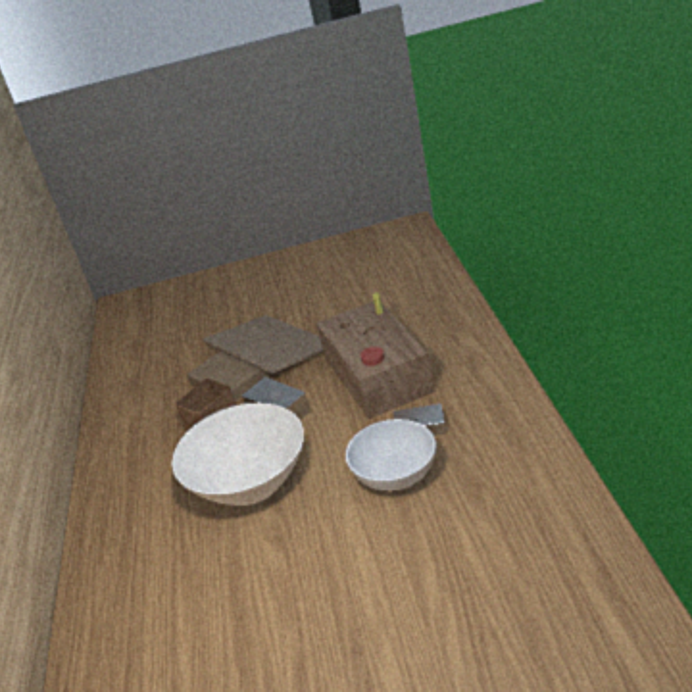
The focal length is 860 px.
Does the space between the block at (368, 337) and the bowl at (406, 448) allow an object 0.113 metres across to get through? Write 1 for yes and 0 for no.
0
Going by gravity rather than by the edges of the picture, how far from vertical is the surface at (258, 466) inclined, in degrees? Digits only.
88
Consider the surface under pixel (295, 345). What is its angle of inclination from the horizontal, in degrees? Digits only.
13
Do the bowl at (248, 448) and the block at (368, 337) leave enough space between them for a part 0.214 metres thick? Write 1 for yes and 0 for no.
0
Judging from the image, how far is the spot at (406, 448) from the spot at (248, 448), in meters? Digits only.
0.224
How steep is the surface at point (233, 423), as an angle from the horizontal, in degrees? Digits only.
59
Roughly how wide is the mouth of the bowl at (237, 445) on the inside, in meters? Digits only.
0.174
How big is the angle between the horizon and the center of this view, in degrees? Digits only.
33
